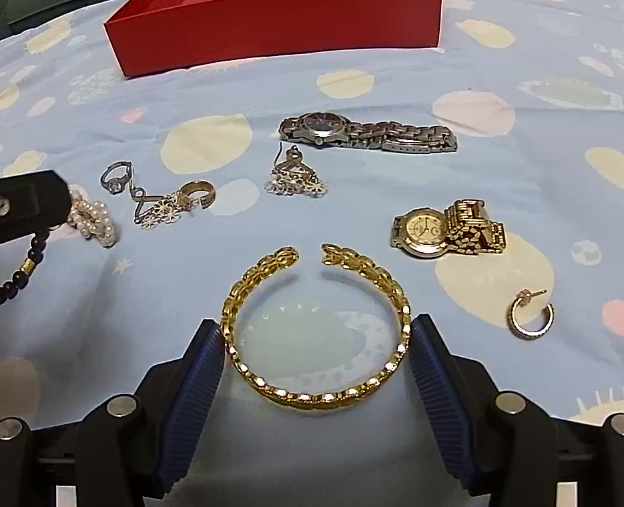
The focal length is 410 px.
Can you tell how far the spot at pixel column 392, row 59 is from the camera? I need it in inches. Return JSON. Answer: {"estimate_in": 9.7}
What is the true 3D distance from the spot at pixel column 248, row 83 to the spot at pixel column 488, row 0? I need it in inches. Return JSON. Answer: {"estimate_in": 9.6}
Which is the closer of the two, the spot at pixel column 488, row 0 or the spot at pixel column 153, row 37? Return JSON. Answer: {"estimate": "spot at pixel column 153, row 37"}
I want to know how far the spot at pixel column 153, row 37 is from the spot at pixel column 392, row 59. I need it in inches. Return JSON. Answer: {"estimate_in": 6.7}
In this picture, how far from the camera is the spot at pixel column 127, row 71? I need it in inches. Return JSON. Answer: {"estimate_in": 10.7}
